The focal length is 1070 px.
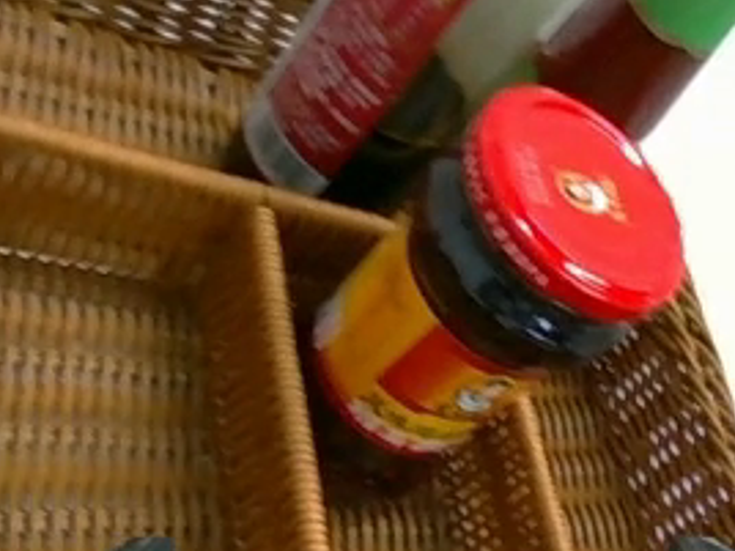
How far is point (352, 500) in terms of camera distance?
343 mm

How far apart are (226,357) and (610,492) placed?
0.557ft

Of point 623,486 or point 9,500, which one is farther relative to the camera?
point 623,486

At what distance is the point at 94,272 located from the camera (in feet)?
1.129

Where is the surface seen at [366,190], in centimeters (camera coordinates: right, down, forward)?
(0.0, -2.7, 36.4)

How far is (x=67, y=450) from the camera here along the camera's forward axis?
30.2 cm

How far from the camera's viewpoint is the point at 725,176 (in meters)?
0.637

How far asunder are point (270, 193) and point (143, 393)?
0.233 ft

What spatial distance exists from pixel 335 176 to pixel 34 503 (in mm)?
141

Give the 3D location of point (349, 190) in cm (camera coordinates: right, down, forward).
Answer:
(-0.5, -2.7, 36.4)

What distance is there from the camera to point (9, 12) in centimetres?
39.1

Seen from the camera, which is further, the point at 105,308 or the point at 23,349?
the point at 105,308

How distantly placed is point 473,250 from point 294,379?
6.8 cm

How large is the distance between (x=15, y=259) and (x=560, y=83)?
0.190m

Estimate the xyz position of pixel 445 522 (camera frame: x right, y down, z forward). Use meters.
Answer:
(0.026, 0.084, 0.356)

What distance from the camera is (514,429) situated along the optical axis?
336 mm

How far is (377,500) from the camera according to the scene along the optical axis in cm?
34.7

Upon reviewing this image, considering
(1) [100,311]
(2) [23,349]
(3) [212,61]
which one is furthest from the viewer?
(3) [212,61]

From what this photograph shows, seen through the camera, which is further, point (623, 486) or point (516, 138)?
point (623, 486)

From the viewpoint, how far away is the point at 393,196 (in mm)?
369

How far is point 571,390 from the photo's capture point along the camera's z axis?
1.414ft

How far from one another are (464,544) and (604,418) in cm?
10.5

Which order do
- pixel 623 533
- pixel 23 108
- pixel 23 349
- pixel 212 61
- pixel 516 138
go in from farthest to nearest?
pixel 212 61
pixel 623 533
pixel 23 108
pixel 23 349
pixel 516 138
